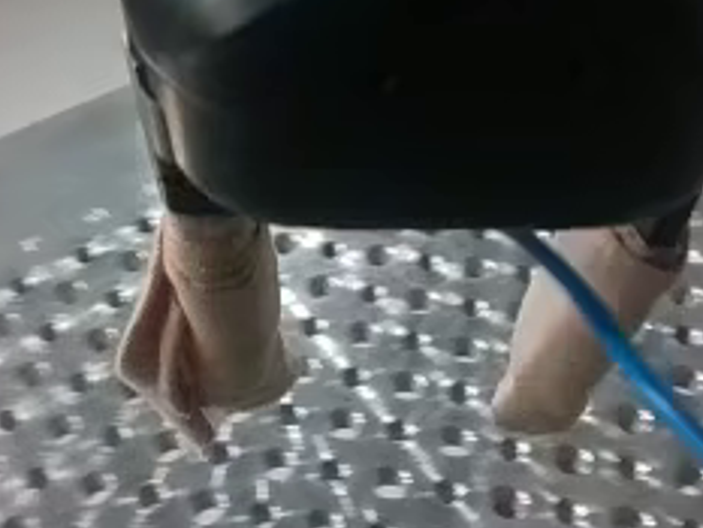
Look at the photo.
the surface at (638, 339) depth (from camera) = 246 mm.
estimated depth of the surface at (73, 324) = 255 mm.
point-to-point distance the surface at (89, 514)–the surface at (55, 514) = 8 mm.
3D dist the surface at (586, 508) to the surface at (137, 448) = 111 mm.
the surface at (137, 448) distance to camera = 229 mm.
